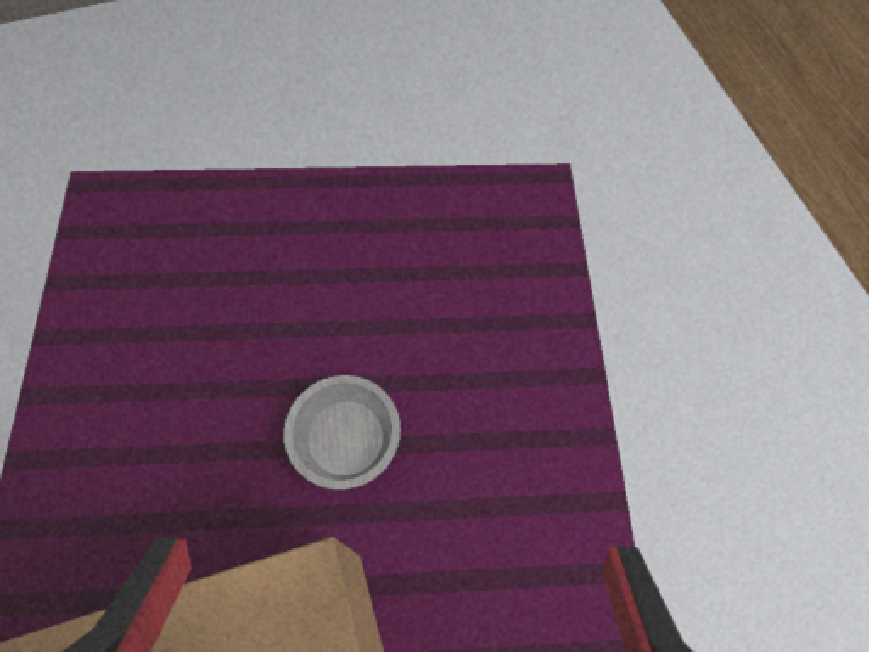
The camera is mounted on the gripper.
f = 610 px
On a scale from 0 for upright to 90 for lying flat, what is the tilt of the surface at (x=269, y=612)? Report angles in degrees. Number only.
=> 90
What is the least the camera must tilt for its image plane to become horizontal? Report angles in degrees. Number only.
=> 24
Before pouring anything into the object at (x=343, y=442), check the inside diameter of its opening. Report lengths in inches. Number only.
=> 2.2
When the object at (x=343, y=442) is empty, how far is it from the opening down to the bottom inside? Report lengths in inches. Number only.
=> 0.7
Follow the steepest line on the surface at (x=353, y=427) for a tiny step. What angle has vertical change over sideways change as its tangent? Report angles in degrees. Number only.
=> 0
